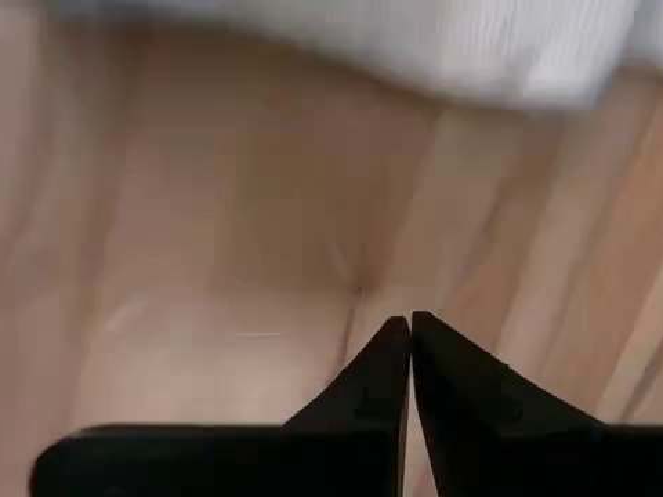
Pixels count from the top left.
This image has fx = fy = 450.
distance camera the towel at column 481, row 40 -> It's 10.1 centimeters away.
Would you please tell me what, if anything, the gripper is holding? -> The gripper doesn't appear to be holding anything, as its dark fingers are close together with nothing visible between them.
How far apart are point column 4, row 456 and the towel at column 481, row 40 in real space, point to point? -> Straight line: 14.6 centimeters.
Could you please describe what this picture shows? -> It shows a black two-fingered gripper at the bottom edge, over a light brown wood-grain surface with a pale, whitish-grey piece of what looks like fabric at the top.
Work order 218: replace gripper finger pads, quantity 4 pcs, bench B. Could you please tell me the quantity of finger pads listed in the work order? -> 4 pcs
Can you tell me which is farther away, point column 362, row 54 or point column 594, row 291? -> That's point column 594, row 291.
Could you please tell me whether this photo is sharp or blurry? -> The photo is quite blurry, with the surface and the fabric out of focus.
